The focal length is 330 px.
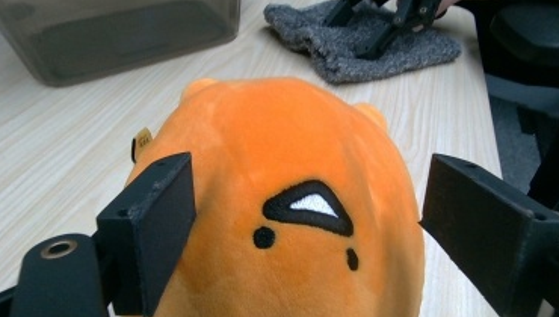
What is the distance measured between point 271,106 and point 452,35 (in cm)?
36.9

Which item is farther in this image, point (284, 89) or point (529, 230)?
point (284, 89)

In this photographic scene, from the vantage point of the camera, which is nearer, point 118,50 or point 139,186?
point 139,186

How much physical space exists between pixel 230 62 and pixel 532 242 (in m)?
0.293

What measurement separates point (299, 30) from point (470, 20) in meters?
0.245

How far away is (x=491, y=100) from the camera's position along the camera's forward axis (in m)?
1.384

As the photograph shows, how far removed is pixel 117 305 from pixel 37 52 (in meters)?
0.270

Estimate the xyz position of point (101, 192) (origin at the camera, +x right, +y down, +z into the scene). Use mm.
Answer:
(-115, 22, 211)

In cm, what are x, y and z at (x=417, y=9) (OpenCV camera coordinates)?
(12.2, -13.2, 28.5)

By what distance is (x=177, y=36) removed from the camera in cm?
30.2

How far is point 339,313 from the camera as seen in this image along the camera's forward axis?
0.260 ft

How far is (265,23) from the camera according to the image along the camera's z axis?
374 millimetres

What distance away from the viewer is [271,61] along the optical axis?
0.322 meters

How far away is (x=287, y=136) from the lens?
0.300 feet

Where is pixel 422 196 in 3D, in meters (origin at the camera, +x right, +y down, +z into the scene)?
(0.096, 0.026, 0.220)

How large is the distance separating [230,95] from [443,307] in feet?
0.517

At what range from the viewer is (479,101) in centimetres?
29.4

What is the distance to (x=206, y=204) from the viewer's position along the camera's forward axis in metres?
0.089

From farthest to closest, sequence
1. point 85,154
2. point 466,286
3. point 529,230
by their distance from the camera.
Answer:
point 85,154
point 466,286
point 529,230

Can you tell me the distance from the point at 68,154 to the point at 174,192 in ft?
0.658

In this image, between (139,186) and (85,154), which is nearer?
(139,186)

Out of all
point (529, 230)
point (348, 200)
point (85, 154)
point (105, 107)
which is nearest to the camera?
point (529, 230)

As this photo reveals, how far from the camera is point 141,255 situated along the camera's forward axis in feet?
0.200
